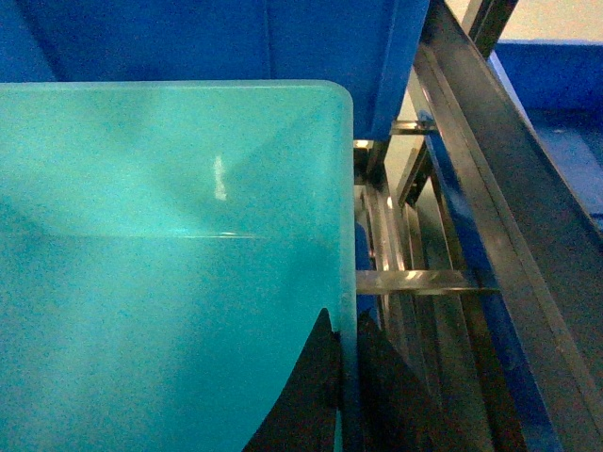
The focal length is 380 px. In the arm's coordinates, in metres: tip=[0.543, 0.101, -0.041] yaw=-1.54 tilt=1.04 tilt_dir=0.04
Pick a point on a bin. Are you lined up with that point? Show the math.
Bin: at (171, 236)
Spot straight below the gripper: (343, 316)
Gap right in the image ≈ -0.096 m
Gap up in the image ≈ 0.078 m
Image right, in the arm's axes = (cos(yaw), sin(yaw)) = (cos(-1.54), sin(-1.54)) = (0.031, -1.000)
Image up, in the arm's axes = (-sin(yaw), cos(yaw)) = (1.000, 0.031)
Move = gap right × image right + gap up × image up = -0.096 × (0.031, -1.000) + 0.078 × (1.000, 0.031) = (0.075, 0.098) m
Target = tip + move = (0.543, 0.101) + (0.075, 0.098) = (0.618, 0.199) m
Distance to move = √(0.075² + 0.098²) = 0.123 m
Lined up (within 0.02 m)? 0.123 ≥ 0.02, so no
